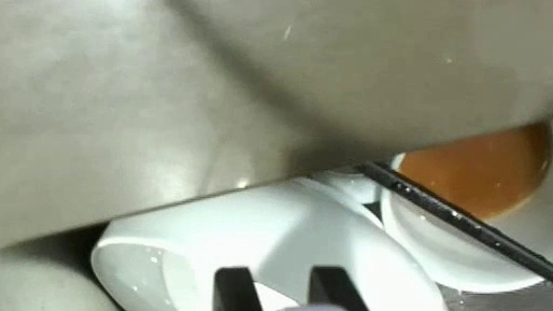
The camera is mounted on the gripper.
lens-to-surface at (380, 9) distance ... 0.199 m
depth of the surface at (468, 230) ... 0.332 m
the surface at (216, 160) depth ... 0.212 m
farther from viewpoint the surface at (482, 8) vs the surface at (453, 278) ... The surface at (453, 278)
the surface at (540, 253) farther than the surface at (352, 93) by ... 0.148 m
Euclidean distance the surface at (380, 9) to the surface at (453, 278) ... 0.174 m
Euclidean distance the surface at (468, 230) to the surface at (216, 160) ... 0.154 m
